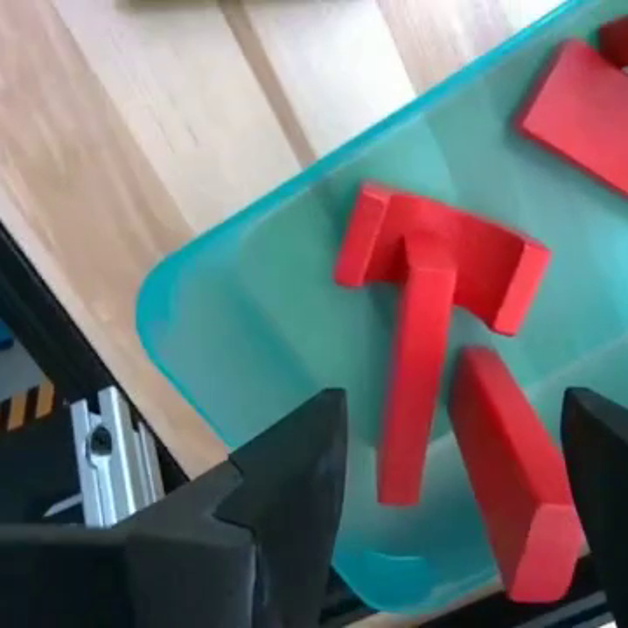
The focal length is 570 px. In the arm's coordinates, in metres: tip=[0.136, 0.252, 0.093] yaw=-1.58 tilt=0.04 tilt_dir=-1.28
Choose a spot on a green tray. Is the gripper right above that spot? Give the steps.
Green tray: at (218, 299)
Where the gripper would land: (428, 312)
Gap right in the image ≈ -0.069 m
Gap up in the image ≈ -0.006 m (measured in the arm's xy plane; from this camera angle, the point appears above the landing spot)
Image right, in the arm's axes = (cos(yaw), sin(yaw)) = (cos(-1.58), sin(-1.58)) = (-0.009, -1.000)
Image up, in the arm's axes = (-sin(yaw), cos(yaw)) = (1.000, -0.009)
Move = gap right × image right + gap up × image up = -0.069 × (-0.009, -1.000) + (-0.006) × (1.000, -0.009) = (-0.005, 0.069) m
New position = tip + move = (0.136, 0.252) + (-0.005, 0.069) = (0.131, 0.321) m
Length of the move = √((-0.005)² + 0.069²) = 0.069 m
Lined up (within 0.02 m)? 0.069 ≥ 0.02, so no
